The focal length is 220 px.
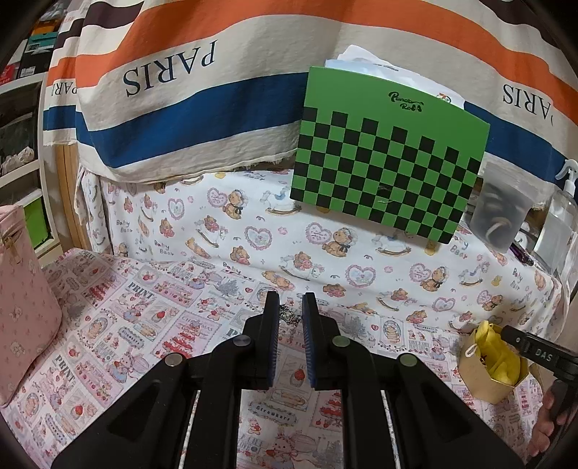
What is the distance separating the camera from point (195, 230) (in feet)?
0.991

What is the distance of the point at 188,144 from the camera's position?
0.746 feet

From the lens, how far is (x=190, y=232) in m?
0.305

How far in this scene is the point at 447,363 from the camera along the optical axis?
0.207 meters

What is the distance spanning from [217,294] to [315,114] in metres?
0.238

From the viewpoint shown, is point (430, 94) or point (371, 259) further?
point (371, 259)

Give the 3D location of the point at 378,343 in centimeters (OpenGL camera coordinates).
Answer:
(11.2, -12.8, -23.8)

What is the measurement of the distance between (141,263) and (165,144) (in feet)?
0.633

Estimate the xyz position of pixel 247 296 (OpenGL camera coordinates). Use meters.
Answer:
(-0.053, -0.073, -0.282)

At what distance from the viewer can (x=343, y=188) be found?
0.196 metres

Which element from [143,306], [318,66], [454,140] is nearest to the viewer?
[454,140]

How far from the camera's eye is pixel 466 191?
0.507ft

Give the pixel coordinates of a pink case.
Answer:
(22, 303)

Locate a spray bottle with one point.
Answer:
(560, 224)

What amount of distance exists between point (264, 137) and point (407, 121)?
0.164 m

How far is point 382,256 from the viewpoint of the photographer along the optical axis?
23.6 cm

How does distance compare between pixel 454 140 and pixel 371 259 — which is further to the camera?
pixel 371 259

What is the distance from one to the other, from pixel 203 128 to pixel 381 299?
1.006 feet

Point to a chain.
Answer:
(289, 315)

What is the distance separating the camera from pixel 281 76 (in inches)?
7.75
